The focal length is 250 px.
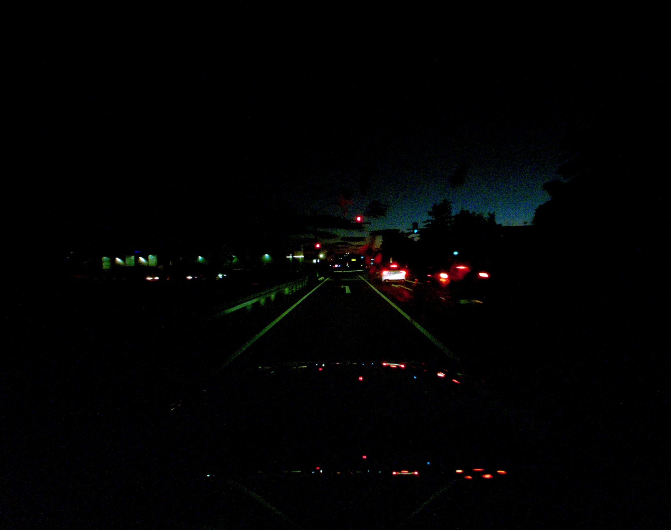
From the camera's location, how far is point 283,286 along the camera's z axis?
10.7 meters

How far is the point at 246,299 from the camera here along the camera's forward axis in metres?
6.78

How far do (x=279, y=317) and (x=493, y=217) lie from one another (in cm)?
3504

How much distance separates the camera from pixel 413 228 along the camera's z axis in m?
30.5

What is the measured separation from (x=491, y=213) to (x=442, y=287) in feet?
104

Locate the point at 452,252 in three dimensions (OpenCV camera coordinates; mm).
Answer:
(19092, -1787, 42552)

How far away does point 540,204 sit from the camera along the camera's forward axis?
51048 mm

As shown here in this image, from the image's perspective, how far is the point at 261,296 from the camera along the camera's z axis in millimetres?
7787

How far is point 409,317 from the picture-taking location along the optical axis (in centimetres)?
701

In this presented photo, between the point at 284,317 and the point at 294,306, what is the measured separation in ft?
6.01

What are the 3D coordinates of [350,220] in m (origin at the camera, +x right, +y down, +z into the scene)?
(1.13, -4.59, 27.28)

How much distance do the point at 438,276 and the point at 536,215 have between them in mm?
59119

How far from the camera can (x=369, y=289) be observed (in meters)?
14.7

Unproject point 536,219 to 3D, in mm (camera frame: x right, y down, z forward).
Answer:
(40568, -9045, 51907)

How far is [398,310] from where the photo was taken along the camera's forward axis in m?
8.04

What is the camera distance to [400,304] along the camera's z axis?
9084 mm

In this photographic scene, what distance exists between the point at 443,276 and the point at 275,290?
586 centimetres
